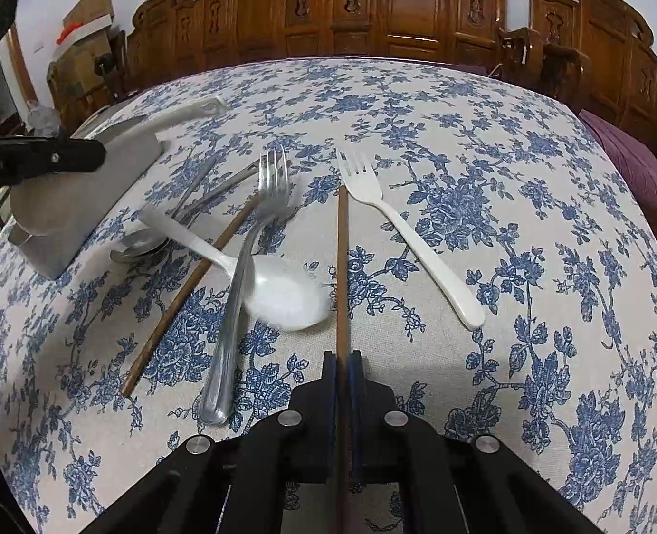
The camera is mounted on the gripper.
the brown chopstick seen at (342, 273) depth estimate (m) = 0.16
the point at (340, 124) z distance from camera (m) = 0.28
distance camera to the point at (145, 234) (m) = 0.19
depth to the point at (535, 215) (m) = 0.18
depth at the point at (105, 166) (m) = 0.22
